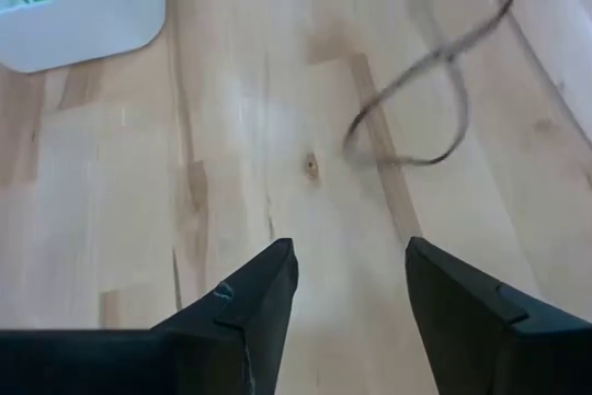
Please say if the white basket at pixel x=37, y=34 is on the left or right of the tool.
Left
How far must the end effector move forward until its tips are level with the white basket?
14.8 cm
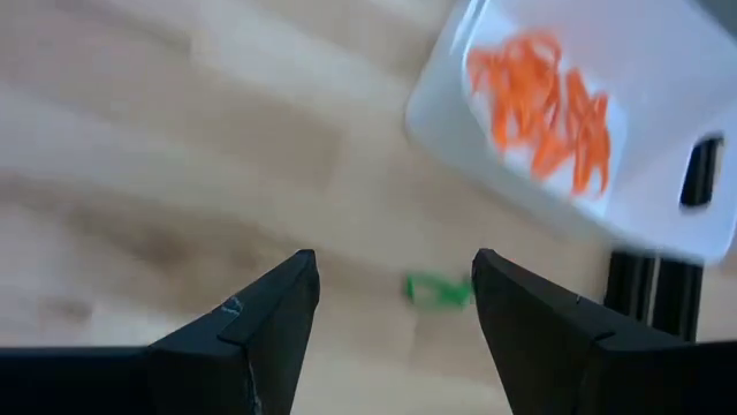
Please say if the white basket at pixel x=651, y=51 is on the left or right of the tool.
Right
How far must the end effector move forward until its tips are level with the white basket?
17.8 cm
